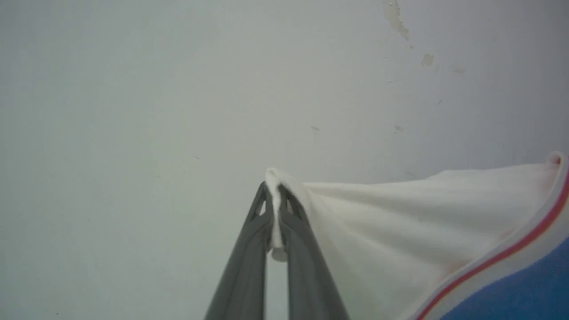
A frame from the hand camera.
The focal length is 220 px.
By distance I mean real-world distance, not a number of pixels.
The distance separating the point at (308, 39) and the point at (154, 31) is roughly 11 in.
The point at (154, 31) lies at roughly 15 in from the camera.
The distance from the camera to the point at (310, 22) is 16 in.
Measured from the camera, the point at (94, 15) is 15 in away.
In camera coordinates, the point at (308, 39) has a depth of 16 in.
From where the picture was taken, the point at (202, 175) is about 16 in away.
